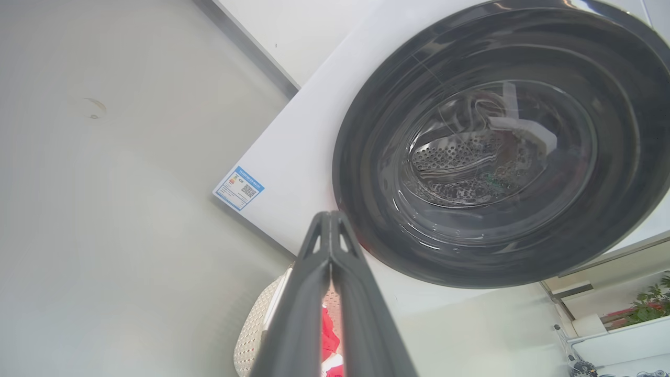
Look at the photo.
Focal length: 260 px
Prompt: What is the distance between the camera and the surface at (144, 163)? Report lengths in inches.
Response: Roughly 20.6 inches

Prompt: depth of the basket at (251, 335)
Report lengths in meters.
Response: Roughly 0.430 meters

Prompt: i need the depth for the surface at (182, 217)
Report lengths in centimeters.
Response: Roughly 52.7 centimeters

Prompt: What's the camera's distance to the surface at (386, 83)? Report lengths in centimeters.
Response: Roughly 33.4 centimeters

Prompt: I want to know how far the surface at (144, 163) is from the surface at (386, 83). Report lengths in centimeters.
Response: Roughly 51.0 centimeters

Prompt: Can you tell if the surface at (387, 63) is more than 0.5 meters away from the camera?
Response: No

